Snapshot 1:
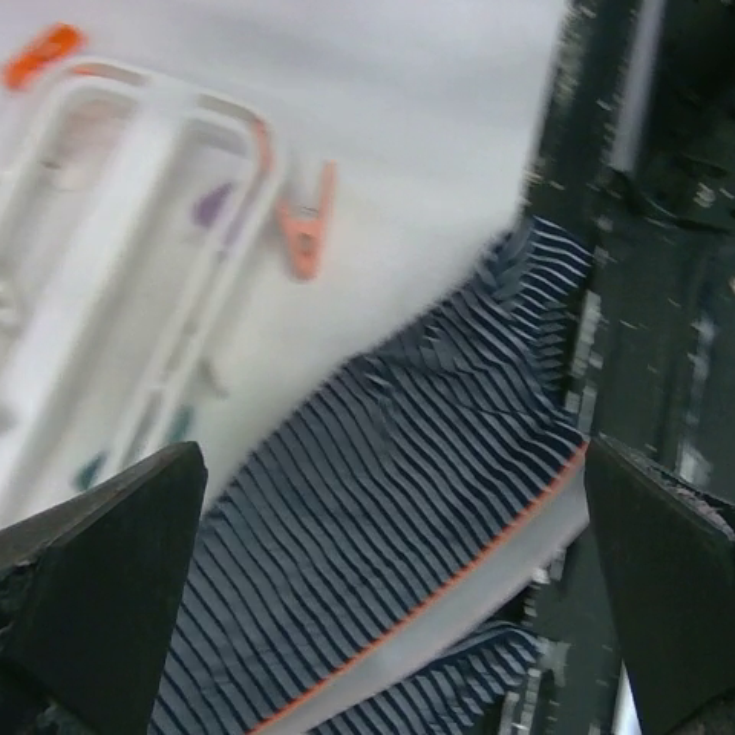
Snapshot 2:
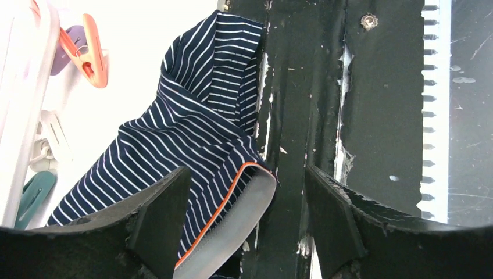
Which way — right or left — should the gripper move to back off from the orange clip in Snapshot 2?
right
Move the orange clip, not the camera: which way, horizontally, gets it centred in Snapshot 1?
right
